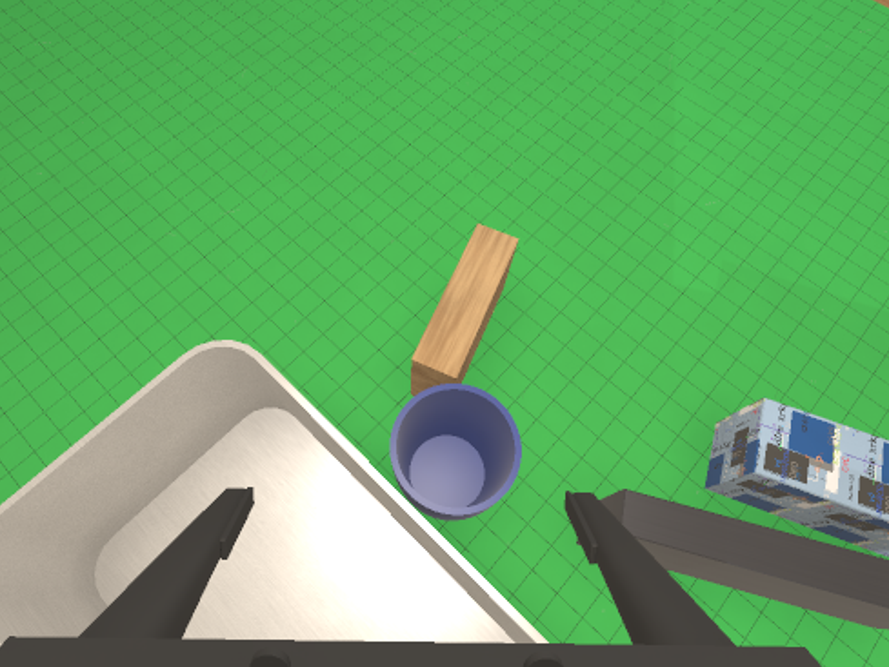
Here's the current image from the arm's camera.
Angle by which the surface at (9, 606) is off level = 90 degrees
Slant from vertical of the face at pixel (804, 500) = 1 degree
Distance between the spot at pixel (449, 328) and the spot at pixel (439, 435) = 3.3 inches
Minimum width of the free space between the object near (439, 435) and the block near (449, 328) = 0.3 inches
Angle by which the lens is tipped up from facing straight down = 24 degrees
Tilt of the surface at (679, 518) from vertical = 90 degrees
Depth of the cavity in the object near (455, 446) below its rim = 3.2 inches
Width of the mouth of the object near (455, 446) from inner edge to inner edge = 2.6 inches
